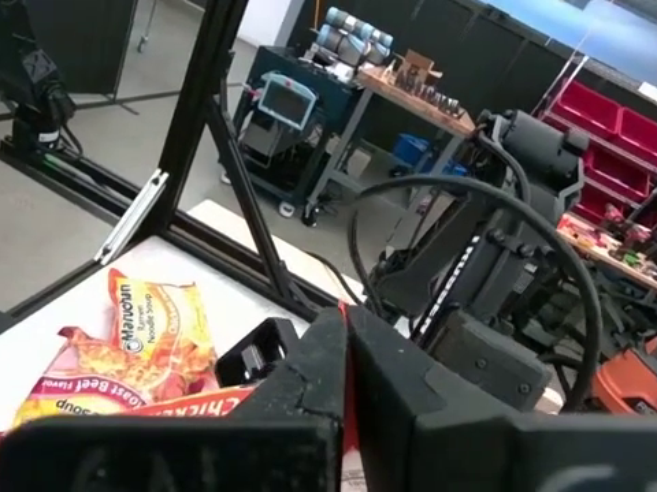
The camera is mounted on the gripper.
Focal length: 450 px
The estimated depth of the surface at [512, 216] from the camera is 0.33 m.
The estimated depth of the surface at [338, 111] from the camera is 2.57 m.
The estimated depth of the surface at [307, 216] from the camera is 2.82 m.
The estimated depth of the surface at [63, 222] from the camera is 1.83 m.
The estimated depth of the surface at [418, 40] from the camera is 4.00 m.
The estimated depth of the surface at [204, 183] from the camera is 2.50 m.
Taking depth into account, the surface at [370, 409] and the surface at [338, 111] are 2.62 m apart.
